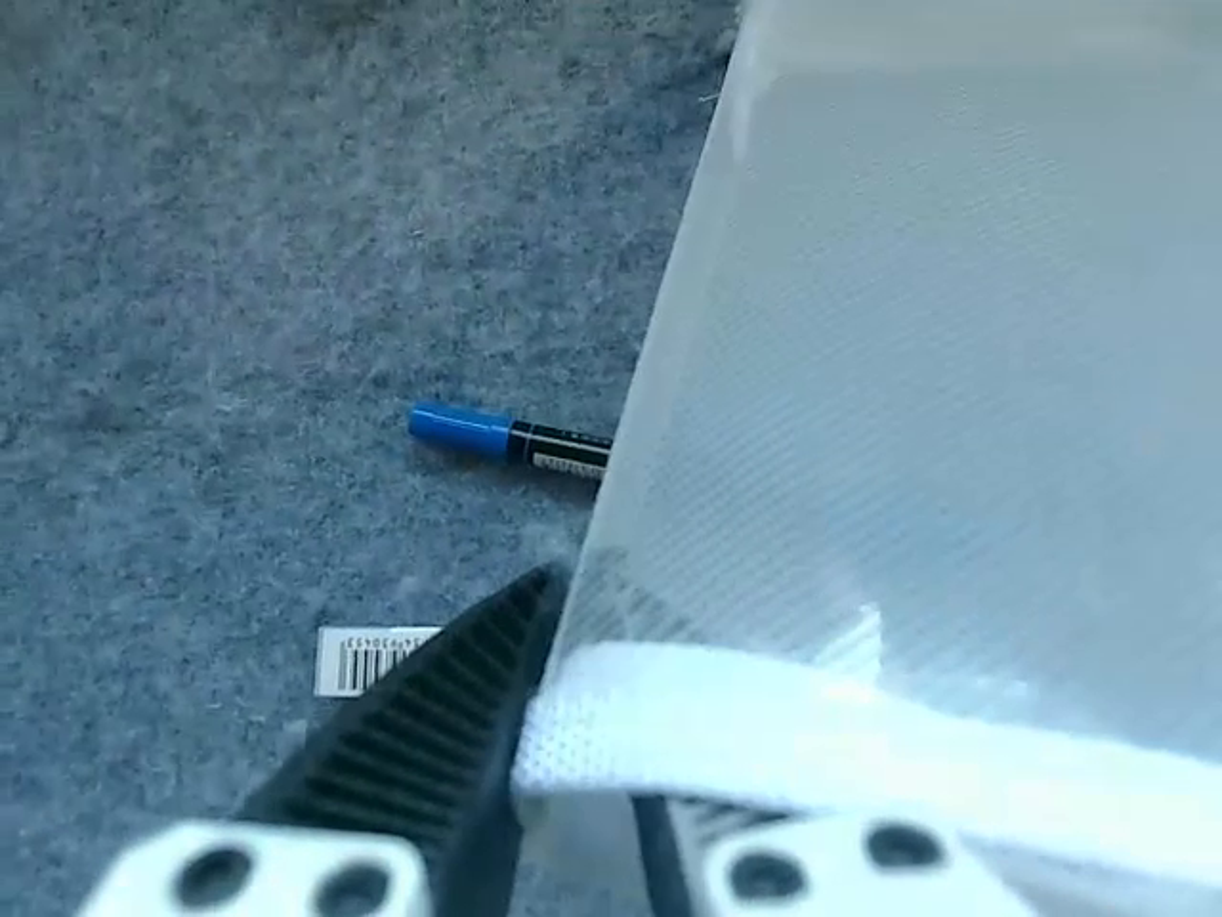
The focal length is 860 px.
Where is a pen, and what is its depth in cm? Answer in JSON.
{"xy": [503, 438], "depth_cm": 21.0}
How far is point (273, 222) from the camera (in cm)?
23.0
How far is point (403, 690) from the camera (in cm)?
10.1
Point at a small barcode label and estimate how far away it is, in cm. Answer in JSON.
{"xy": [354, 654], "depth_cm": 20.6}
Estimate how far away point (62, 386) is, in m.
0.225
